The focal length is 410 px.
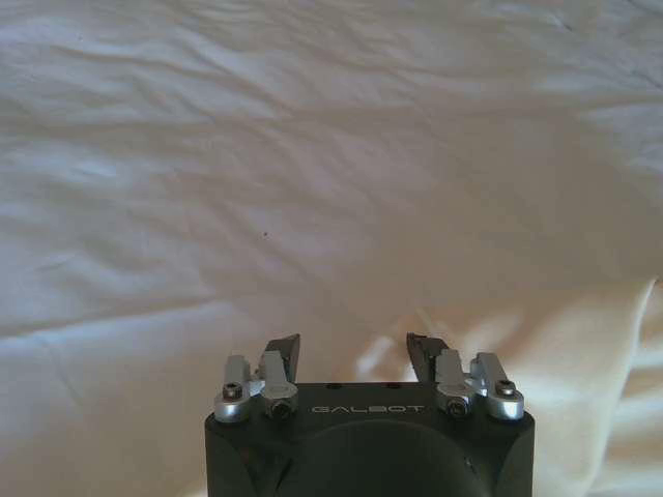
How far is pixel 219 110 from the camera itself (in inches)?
16.03

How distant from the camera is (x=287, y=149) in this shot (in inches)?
15.38

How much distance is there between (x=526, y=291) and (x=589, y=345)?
2.35 inches

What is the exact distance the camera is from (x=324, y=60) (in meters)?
0.530

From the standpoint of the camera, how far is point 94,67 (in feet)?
1.345

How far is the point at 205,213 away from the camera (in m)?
0.317

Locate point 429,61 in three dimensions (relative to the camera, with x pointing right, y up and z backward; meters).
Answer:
(0.143, 0.288, -0.609)

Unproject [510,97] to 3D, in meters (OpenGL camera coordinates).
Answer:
(0.248, 0.220, -0.572)

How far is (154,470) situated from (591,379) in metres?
0.277

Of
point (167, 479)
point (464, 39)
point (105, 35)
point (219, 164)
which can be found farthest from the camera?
point (464, 39)

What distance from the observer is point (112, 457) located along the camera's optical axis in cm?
20.5

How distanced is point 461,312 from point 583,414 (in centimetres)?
10.0

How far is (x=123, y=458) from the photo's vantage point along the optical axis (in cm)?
20.5

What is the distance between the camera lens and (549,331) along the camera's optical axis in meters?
0.303

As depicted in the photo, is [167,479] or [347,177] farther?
[347,177]

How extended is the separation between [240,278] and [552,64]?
0.672 m

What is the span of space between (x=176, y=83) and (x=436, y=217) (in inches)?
11.75

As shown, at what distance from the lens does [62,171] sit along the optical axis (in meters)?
0.315

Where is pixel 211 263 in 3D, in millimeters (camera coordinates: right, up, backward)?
(-87, -7, -289)

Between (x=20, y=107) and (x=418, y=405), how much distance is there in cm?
41.2

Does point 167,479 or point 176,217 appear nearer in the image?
point 167,479

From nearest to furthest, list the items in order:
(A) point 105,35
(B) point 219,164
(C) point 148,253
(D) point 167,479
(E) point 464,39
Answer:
(D) point 167,479, (C) point 148,253, (B) point 219,164, (A) point 105,35, (E) point 464,39
